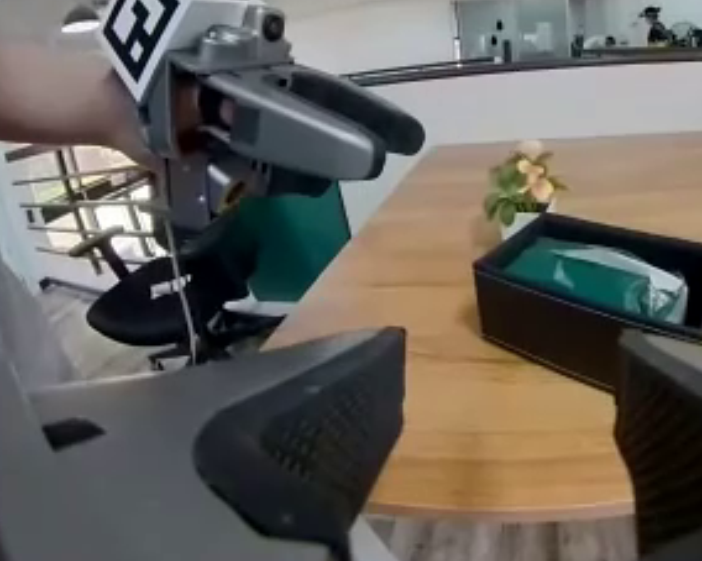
Estimate the distance between the camera and the tissues seen at (594, 282). Give it in metres. Roughly is fine. Tell me briefly.
Roughly 0.27 m.

The box seen at (567, 337) — depth in metres? Roughly is fine. Tell me briefly.
0.29 m.

How far away does the point at (275, 30) sit from the point where this was shot in metres? Roughly is fine. Tell me briefly.
It's 0.22 m away.

What's the camera's distance to the point at (354, 3) in metres? Roughly is fine. Tell me briefly.
5.17 m or so.

Compute the depth of the point at (438, 352) in camera coordinates. Give it in metres. Roughly is fine. Tell me briefly.
0.40 m or so.

How far off is the point at (658, 67) from whoever took this picture in metres? Roughly is fine. Tell me briefly.
Roughly 0.71 m.

